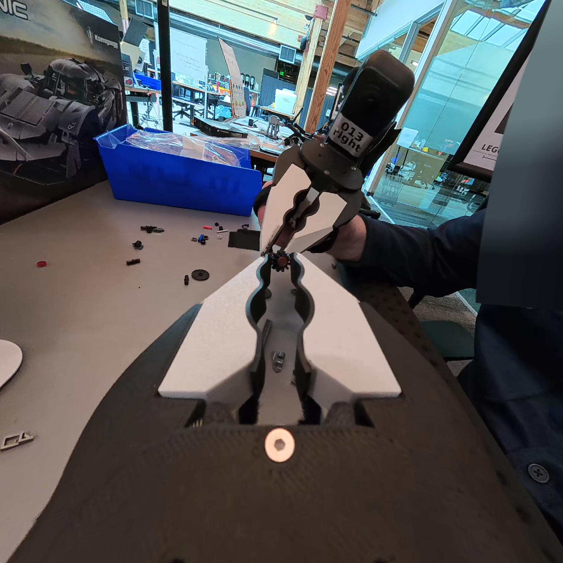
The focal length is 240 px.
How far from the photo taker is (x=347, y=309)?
0.298 ft

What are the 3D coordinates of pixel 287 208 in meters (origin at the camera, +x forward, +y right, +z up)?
(0.191, 0.005, 0.059)

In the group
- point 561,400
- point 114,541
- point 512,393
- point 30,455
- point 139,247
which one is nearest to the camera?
point 114,541

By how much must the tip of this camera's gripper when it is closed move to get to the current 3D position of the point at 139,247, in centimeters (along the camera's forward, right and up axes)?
(19.9, -21.0, 3.5)

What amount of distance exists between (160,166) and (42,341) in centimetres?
33.9

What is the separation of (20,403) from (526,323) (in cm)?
47.5

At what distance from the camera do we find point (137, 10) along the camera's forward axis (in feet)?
15.688

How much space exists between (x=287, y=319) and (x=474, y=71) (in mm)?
4852

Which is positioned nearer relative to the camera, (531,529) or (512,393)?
(531,529)

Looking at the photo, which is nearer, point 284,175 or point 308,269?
point 308,269

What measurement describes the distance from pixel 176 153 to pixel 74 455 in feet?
1.678

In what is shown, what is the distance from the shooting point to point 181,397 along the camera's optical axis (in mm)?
63

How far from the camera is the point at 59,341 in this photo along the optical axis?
0.710 ft

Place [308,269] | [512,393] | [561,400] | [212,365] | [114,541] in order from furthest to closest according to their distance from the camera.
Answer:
[512,393], [561,400], [308,269], [212,365], [114,541]

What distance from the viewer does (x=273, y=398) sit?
0.221 m

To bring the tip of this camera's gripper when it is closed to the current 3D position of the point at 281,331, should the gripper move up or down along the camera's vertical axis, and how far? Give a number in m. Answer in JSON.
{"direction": "down", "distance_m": 0.077}

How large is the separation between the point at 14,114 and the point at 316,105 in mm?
3961

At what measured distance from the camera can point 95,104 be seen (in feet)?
1.442

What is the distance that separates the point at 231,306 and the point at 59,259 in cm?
33.3

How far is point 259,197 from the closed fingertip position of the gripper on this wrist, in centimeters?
10.6

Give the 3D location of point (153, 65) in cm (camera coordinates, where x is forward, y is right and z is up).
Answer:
(427.3, -232.1, 391.2)

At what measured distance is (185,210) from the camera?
1.610ft

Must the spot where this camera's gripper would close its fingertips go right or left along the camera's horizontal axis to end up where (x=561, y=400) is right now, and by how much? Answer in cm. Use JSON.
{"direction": "right", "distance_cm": 26.9}

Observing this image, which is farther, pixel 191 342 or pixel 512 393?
pixel 512 393

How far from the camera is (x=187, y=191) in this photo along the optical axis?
18.47 inches

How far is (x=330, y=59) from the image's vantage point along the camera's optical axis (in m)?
3.091

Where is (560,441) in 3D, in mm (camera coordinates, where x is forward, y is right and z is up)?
(217, 256, -147)
